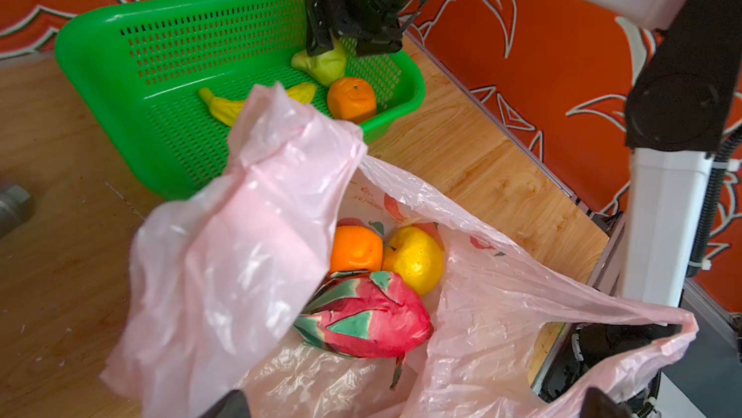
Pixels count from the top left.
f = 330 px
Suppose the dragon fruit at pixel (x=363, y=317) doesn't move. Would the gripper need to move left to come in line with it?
Yes

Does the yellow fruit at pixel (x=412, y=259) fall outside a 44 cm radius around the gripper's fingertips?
No

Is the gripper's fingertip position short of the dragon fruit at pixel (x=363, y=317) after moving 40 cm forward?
No

